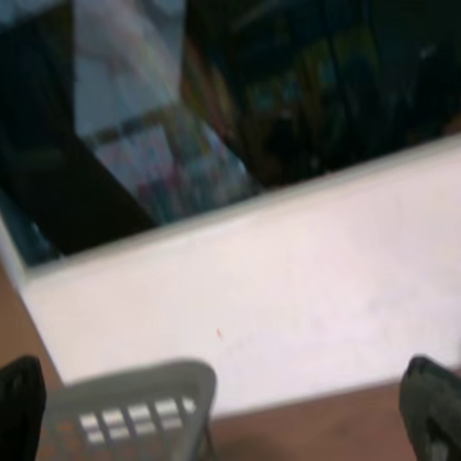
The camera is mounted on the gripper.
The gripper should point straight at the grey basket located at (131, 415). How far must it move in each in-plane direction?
Shift 0.106 m to the left and 0.331 m down.
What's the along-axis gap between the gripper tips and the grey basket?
The grey basket: 0.265 m.
